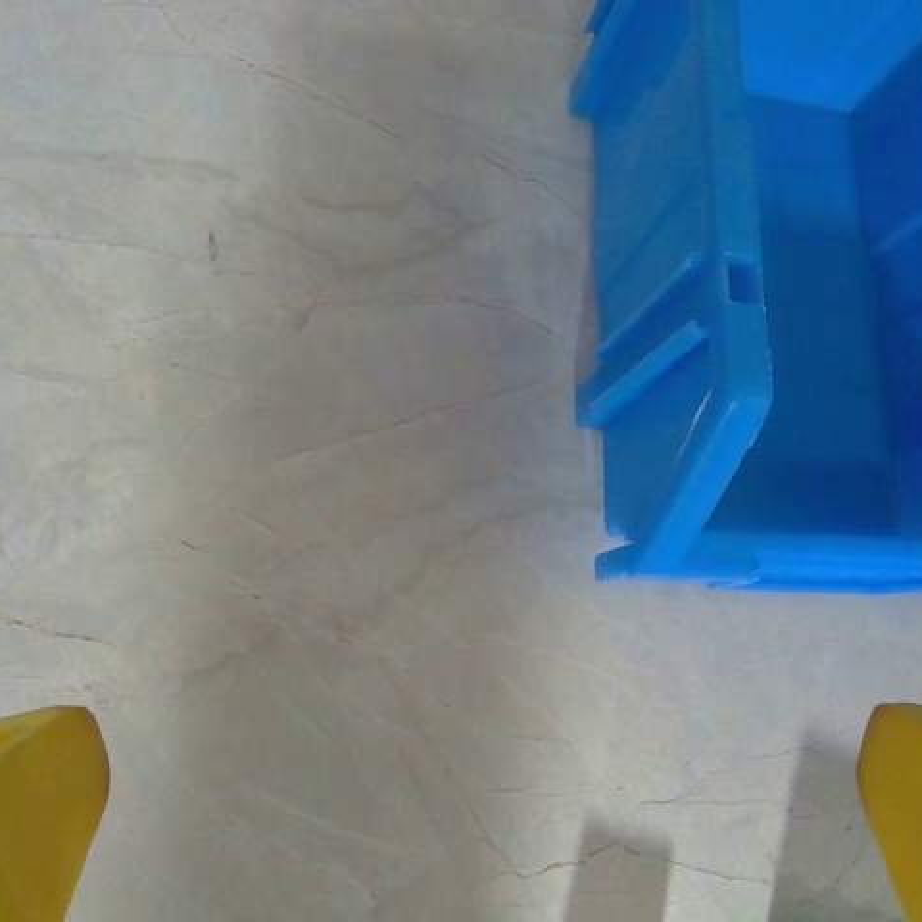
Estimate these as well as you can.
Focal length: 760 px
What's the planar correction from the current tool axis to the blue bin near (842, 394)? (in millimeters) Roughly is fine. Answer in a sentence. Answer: The alignment correction needed for the blue bin near (842, 394) in the end effector's frame is 154mm right and 40mm down.
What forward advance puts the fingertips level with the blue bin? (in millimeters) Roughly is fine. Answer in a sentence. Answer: Measured along the approach axis, the fingertips are short of the blue bin by 227mm.
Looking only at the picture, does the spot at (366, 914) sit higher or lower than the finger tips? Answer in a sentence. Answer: The spot at (366, 914) is lower in the picture.
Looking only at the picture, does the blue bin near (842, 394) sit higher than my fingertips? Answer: Yes.
